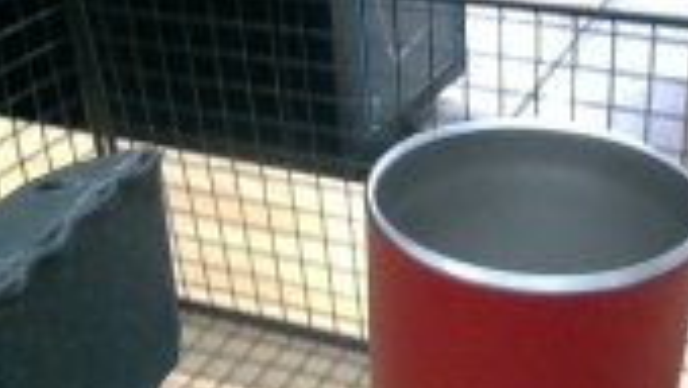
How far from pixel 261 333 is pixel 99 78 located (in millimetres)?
127

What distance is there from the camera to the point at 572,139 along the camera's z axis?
0.246 metres

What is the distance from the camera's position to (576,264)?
0.255m

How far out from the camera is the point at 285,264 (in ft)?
1.480

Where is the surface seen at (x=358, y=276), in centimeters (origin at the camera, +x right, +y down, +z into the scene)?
(0.9, 3.9, 43.4)

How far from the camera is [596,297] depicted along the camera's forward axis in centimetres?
17.8

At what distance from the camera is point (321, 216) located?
48.7 cm

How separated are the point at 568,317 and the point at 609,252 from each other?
0.074 meters

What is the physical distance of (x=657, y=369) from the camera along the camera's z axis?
0.197m

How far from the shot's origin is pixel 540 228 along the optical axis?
257 mm

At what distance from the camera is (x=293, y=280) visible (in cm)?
43.7

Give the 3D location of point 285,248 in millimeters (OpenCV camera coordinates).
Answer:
(-27, 27, 463)

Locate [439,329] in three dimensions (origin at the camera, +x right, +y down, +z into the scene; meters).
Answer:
(0.021, 0.029, 0.194)

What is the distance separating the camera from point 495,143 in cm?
25.1

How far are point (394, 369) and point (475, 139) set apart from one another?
7.1 centimetres
